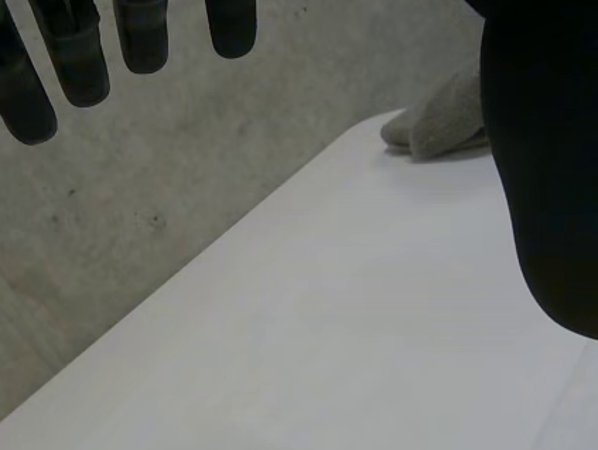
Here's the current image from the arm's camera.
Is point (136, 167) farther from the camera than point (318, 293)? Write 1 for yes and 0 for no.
1
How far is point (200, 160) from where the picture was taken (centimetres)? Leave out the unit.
79.1
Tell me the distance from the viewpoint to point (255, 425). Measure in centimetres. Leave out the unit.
37.6
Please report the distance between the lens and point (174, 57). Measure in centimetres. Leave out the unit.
77.0
